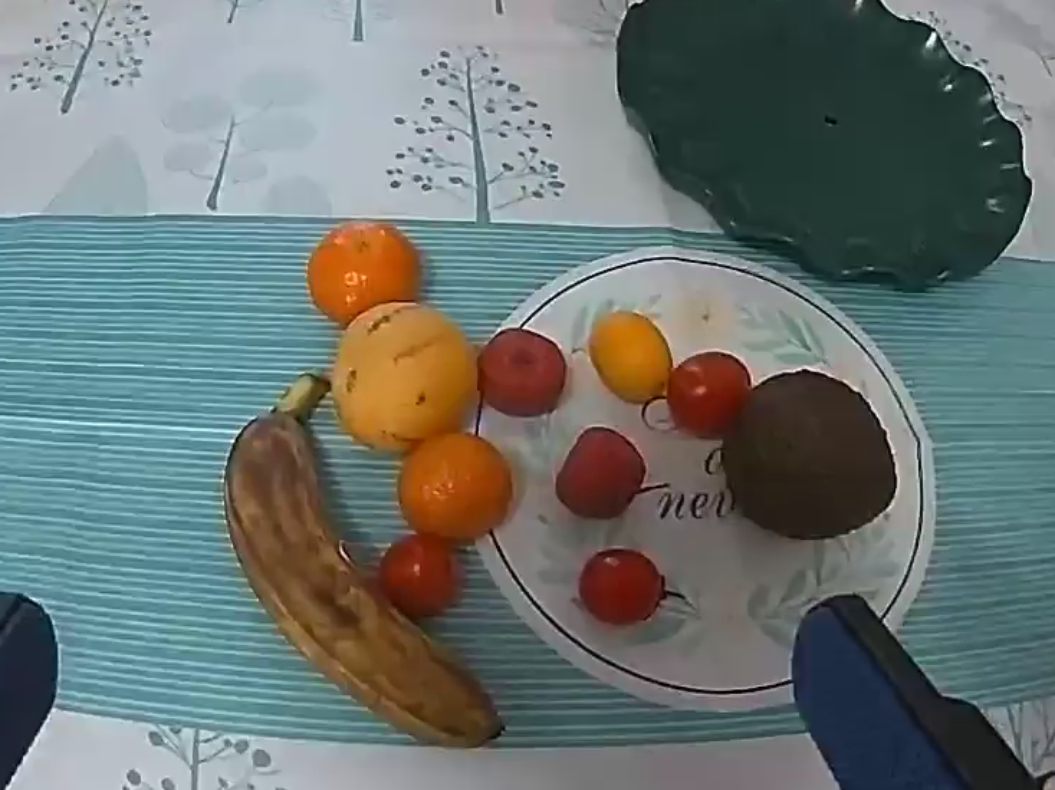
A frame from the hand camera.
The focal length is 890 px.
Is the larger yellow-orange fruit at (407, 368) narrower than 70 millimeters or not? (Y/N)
Y
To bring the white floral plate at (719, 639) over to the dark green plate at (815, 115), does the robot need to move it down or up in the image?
up
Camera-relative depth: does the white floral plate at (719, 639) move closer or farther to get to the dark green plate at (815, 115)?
farther
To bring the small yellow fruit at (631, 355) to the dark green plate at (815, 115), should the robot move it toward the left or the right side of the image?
right
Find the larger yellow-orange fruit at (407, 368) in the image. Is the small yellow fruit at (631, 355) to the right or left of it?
right
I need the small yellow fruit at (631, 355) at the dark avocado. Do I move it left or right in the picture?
right
